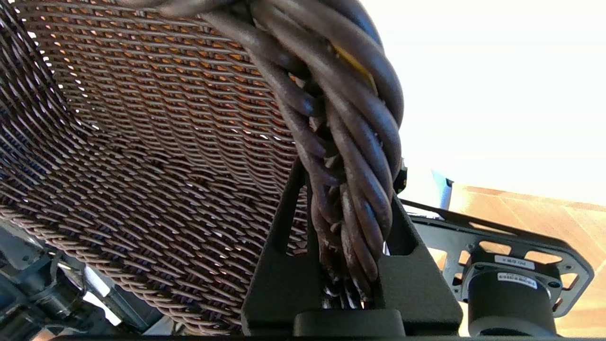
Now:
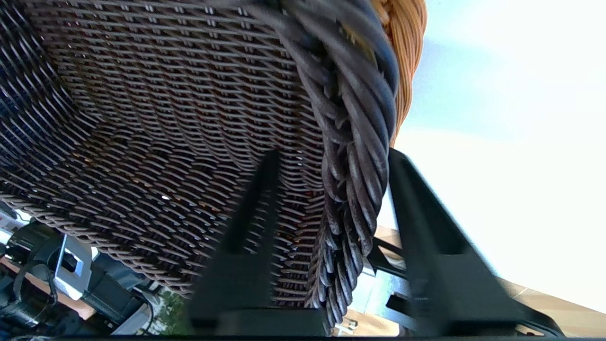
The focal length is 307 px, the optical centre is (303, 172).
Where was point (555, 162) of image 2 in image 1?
[527, 68]
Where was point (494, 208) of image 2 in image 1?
[486, 132]
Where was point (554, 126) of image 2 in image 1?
[516, 32]
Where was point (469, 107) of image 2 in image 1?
[441, 31]
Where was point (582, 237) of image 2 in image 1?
[574, 145]
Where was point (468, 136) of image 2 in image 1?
[446, 60]
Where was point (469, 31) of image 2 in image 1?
out of view
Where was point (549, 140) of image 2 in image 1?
[516, 47]
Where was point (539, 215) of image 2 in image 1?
[528, 130]
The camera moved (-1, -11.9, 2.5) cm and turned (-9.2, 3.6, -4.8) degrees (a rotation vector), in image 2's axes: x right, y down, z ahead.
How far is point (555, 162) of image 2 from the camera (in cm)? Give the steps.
Same point in image 1: (527, 68)
Lens distortion: small
Without the rotation = (527, 68) rotated by (9.2, -3.6, 4.8) degrees = (522, 35)
Shift in y = 35 − 162 = -127 px
Pixels from centre = 35 − 172 = -137 px
Depth = (focal length × move down − pixels from centre × move ahead) / shift = (307 × (-11.9) − (-137) × 2.5) / (-127) = (-3653.3 − (-342.5)) / (-127) = -3310.8 / (-127) = 26.1 cm
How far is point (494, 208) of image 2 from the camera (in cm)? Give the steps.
Same point in image 1: (486, 132)
Lens distortion: small
Without the rotation = (486, 132) rotated by (9.2, -3.6, 4.8) degrees = (470, 98)
Shift in y = 98 − 208 = -110 px
Pixels from centre = 98 − 172 = -74 px
Depth = (focal length × move down − pixels from centre × move ahead) / shift = (307 × (-11.9) − (-74) × 2.5) / (-110) = (-3653.3 − (-185)) / (-110) = -3468.3 / (-110) = 31.5 cm
